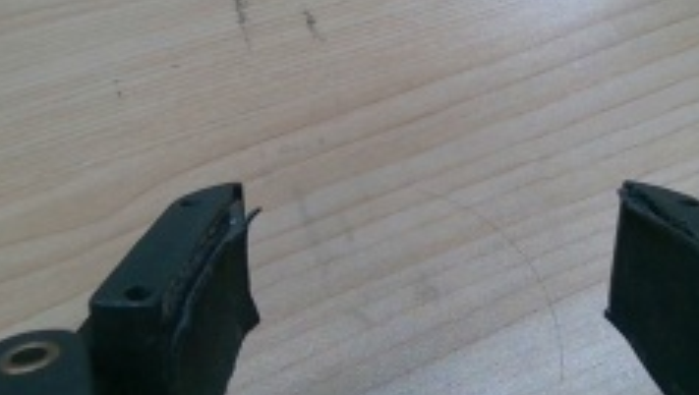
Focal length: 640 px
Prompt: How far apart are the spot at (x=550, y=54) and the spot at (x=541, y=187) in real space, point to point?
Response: About 1.9 inches apart.

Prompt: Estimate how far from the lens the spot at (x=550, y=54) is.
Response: Around 7.4 inches.

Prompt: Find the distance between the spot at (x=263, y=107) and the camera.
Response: The spot at (x=263, y=107) sits about 7.4 inches away.

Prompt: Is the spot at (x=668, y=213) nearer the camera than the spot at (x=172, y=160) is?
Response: yes

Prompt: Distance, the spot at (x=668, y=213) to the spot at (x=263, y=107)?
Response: Looks like 4.9 inches.

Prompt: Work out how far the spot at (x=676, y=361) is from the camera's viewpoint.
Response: I'd estimate 3.3 inches.

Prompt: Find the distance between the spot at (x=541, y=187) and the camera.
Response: Roughly 6.4 inches from the viewpoint.

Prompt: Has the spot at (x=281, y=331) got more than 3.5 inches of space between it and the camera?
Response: yes

